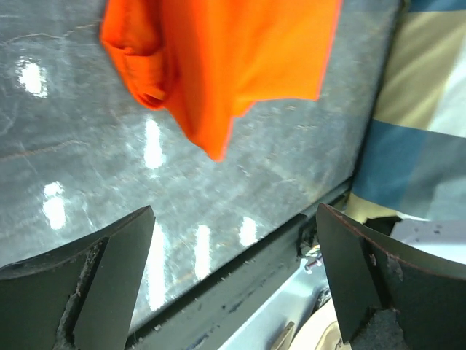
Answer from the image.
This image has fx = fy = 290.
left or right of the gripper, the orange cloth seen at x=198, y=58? Left.
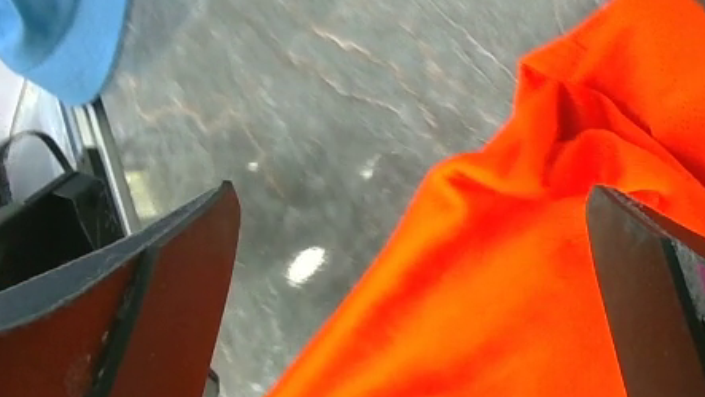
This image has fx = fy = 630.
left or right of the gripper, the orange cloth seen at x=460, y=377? Right.
